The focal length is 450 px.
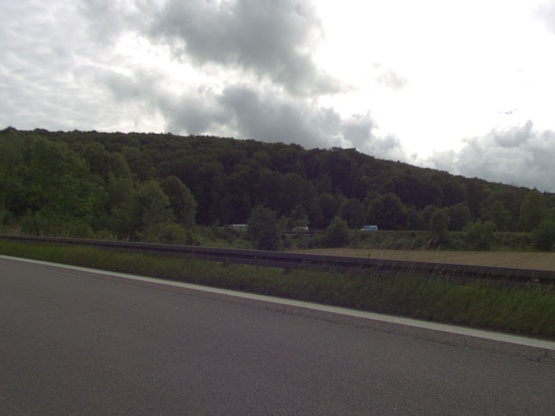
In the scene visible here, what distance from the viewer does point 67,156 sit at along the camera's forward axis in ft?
247

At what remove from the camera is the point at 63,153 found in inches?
2956

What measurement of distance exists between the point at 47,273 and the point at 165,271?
11.4 feet

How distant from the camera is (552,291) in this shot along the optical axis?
17.7 ft

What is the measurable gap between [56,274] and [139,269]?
82.6 inches

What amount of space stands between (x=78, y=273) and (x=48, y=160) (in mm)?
69721

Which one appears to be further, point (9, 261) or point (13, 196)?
point (13, 196)

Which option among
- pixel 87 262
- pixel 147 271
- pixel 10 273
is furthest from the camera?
pixel 87 262

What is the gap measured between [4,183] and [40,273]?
80.7 metres

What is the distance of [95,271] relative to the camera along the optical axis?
1189cm

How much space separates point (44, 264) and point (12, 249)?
467 cm

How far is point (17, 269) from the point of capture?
12.6 m

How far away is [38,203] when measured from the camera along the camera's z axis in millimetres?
74235

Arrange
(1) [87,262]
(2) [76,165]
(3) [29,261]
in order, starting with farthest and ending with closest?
(2) [76,165] → (3) [29,261] → (1) [87,262]

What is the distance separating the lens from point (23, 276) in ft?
36.3

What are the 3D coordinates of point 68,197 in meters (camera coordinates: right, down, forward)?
(-32.66, -1.68, 72.55)

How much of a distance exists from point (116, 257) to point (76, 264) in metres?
2.07

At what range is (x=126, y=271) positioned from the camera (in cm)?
1169

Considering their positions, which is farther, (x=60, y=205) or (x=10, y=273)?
(x=60, y=205)

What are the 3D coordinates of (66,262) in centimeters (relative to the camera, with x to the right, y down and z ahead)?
(-642, 163, 1410)

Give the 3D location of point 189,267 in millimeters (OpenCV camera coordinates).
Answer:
(-1971, 1302, 10282)

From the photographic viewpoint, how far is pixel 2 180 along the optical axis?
265 feet

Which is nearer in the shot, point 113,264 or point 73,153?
point 113,264
